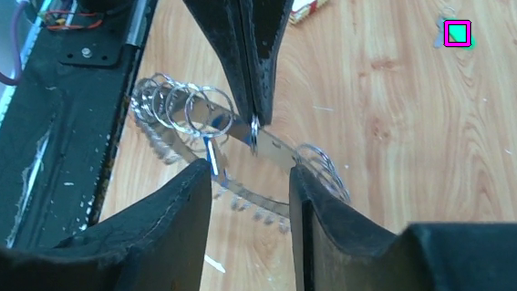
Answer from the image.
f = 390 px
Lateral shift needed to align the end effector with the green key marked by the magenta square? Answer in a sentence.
The lateral shift required before the jaws line up with the green key marked by the magenta square is 24.3 centimetres to the right.
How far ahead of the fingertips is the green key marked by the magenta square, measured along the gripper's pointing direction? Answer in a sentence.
The fingertips would draw level with the green key marked by the magenta square after a forward move of 31.1 centimetres.
